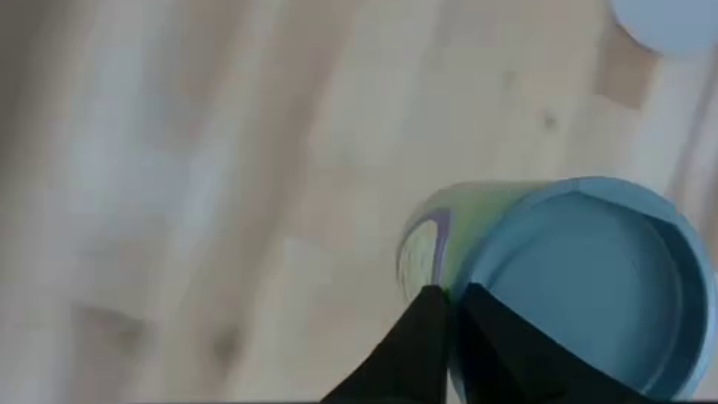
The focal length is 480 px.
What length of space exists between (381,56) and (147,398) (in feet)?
0.68

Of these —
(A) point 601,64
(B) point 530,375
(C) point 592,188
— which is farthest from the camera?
(A) point 601,64

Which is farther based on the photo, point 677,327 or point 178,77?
point 178,77

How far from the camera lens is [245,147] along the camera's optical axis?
0.25m

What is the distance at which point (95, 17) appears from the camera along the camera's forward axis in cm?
23.7

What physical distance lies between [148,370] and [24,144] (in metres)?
0.12

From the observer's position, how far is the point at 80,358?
237 millimetres

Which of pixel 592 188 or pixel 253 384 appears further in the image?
pixel 253 384

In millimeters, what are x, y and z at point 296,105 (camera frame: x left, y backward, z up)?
(30, -249, 48)

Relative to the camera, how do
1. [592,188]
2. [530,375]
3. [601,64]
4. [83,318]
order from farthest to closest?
[601,64] > [83,318] > [592,188] > [530,375]

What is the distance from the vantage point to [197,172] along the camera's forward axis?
24.3 cm

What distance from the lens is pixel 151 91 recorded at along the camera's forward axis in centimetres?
24.0

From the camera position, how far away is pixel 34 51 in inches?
9.22

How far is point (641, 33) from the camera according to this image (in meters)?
0.27

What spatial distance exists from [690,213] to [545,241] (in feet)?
0.75

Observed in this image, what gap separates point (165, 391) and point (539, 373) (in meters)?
0.23

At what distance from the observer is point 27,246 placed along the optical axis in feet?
0.77

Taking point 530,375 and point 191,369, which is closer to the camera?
point 530,375

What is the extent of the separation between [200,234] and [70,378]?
0.09 m

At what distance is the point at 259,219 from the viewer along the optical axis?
24.7 cm

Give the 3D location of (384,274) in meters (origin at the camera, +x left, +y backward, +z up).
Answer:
(-0.014, -0.255, -0.039)

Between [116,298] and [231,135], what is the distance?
3.77 inches

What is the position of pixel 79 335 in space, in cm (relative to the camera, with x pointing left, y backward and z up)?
(13.2, -23.7, -6.4)
